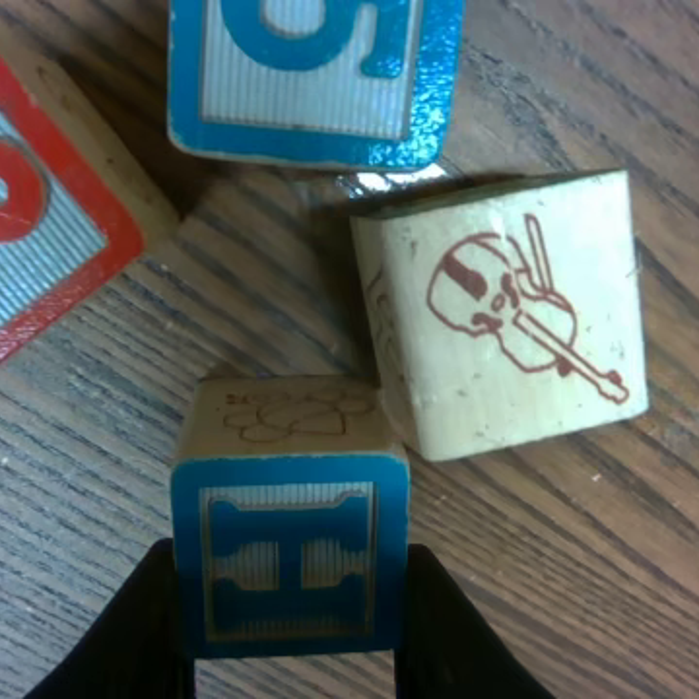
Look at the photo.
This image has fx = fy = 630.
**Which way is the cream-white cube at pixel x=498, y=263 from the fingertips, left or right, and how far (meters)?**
0.022m to the right.

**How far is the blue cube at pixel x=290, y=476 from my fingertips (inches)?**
About 1.0in.

